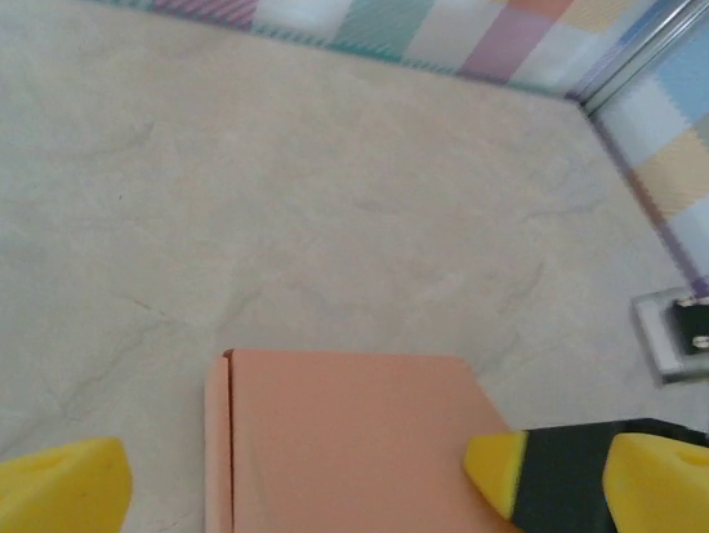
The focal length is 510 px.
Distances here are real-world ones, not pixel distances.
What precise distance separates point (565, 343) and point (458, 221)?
0.140 m

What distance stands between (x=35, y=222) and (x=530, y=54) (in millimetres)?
584

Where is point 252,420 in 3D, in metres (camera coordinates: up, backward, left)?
(-0.068, -0.224, 0.045)

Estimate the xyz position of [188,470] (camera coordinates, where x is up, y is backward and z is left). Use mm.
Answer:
(-101, -251, 82)

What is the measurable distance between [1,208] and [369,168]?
0.857ft

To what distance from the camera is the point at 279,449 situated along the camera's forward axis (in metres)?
0.215

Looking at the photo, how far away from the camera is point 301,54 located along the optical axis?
0.470 metres

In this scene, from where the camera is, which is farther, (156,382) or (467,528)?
(156,382)

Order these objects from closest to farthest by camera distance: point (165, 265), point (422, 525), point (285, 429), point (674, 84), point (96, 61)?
point (422, 525) → point (285, 429) → point (165, 265) → point (96, 61) → point (674, 84)

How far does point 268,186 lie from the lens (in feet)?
1.213

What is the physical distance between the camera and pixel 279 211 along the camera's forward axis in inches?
14.25

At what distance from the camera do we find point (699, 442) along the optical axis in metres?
0.181

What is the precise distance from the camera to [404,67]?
21.26 inches

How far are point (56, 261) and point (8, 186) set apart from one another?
5.4 centimetres

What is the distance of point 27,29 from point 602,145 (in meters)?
0.642

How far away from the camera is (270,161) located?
1.256 feet

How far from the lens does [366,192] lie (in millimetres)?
413

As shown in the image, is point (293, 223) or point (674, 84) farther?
point (674, 84)

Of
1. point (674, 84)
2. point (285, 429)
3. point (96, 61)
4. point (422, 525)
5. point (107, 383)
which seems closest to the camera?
point (422, 525)

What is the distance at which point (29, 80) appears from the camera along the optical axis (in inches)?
12.82

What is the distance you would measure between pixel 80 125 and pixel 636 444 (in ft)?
1.148

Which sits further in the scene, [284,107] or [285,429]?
[284,107]

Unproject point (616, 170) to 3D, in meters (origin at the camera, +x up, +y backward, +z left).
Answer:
(0.124, -0.649, -0.341)
